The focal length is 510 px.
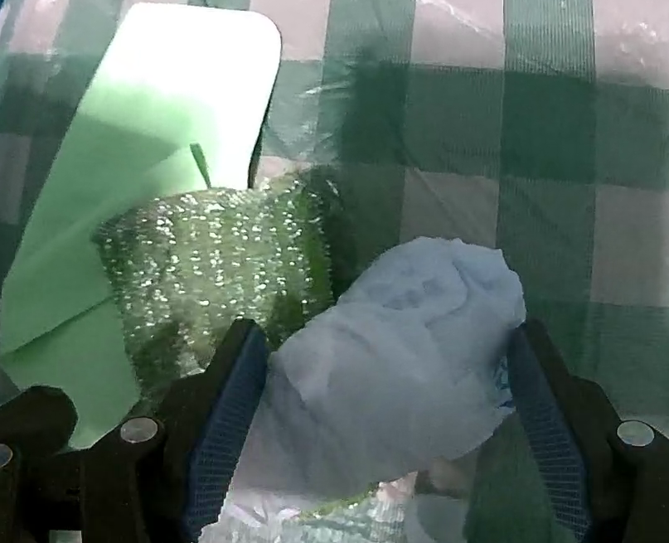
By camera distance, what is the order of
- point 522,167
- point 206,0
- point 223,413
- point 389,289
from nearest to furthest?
point 223,413
point 389,289
point 522,167
point 206,0

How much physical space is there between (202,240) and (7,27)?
156 mm

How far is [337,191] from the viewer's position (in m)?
0.156

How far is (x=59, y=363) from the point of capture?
0.571 feet

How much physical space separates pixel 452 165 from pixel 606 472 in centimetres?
10.2

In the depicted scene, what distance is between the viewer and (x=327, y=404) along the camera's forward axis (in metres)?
0.108

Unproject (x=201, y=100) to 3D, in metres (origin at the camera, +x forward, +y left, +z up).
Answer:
(0.161, 0.046, 0.056)

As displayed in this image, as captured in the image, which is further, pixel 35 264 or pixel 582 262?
pixel 35 264

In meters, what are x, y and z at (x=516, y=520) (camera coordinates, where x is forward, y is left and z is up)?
(0.139, -0.053, -0.079)

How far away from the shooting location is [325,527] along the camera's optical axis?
15.3cm

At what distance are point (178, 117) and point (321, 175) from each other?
54mm

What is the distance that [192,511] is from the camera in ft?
0.232

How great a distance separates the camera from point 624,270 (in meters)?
0.133

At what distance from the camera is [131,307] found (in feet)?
0.521

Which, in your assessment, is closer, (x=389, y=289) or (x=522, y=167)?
(x=389, y=289)

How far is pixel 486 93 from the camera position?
14.3 centimetres

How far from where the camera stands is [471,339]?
0.112 meters

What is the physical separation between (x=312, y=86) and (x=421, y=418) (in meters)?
0.107

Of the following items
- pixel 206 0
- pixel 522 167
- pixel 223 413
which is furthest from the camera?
pixel 206 0

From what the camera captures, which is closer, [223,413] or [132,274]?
[223,413]

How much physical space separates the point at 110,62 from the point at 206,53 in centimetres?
3.9

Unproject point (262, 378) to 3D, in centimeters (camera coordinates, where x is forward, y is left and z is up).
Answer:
(11.7, 1.7, -2.5)

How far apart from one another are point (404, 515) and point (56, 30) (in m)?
0.222
